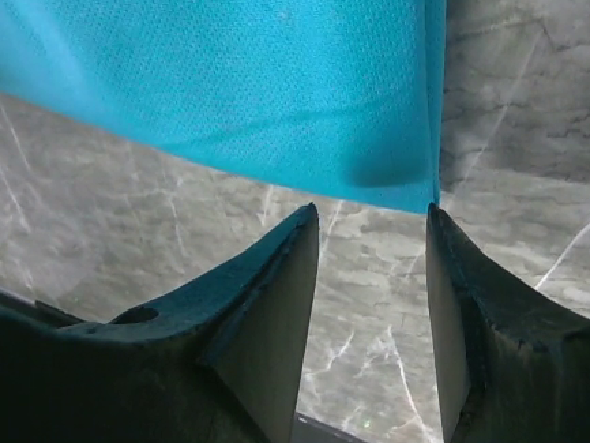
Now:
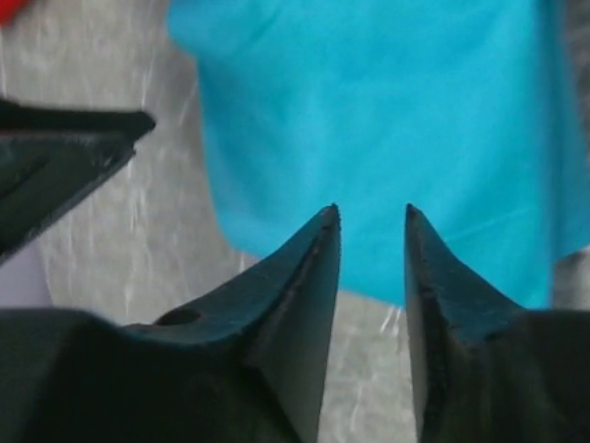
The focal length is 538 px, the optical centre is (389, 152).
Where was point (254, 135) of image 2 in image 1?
out of view
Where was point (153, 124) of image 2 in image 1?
out of view
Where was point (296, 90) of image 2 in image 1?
out of view
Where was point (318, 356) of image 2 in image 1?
on the gripper
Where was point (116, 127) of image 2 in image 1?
out of view
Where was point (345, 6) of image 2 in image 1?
out of view
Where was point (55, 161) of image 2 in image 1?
out of view
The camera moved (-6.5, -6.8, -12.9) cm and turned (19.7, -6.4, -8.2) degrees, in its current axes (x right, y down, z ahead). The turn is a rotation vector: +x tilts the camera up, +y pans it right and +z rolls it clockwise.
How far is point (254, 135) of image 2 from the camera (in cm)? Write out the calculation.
Same point in image 1: out of view, so can't triangulate
Estimated depth ≈ 30.0 cm
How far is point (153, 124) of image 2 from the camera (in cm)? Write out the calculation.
Same point in image 1: out of view, so can't triangulate
Estimated depth ≈ 34.0 cm
